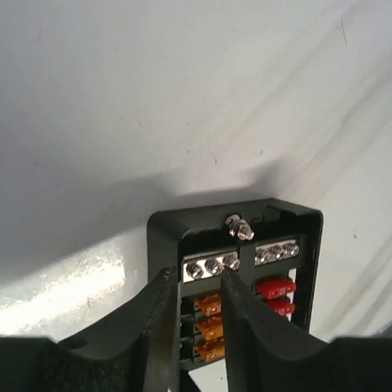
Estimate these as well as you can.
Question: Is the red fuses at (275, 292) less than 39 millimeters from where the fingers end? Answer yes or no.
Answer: no

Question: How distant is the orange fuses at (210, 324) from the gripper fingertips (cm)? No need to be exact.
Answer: Around 4 centimeters to the orange fuses at (210, 324).

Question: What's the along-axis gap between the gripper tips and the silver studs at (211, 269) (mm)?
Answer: 6 millimeters.

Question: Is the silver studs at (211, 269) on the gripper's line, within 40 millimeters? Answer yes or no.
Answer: yes

